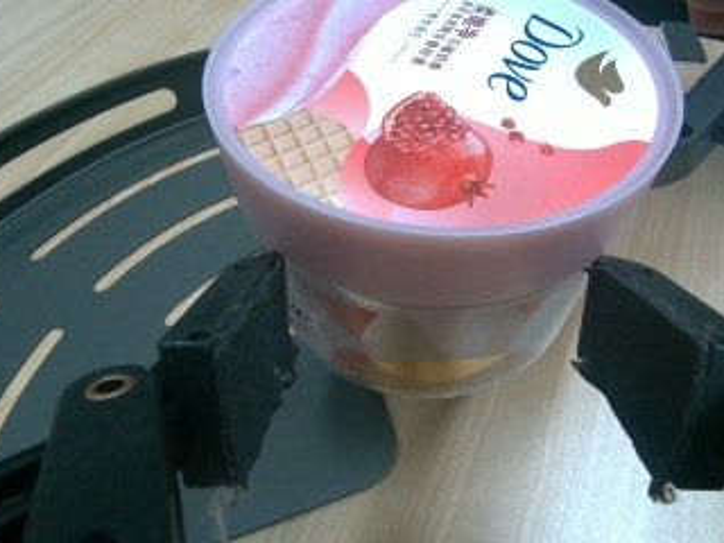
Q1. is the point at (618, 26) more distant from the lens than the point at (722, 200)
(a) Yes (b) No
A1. b

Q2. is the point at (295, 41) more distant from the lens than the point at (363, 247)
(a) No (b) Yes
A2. b

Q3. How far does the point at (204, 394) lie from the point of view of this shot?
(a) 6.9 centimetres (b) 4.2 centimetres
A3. a

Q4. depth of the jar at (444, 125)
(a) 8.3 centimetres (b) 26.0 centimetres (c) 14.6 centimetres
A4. a

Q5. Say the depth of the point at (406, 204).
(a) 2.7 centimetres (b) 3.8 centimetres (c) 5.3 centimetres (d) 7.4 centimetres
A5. d

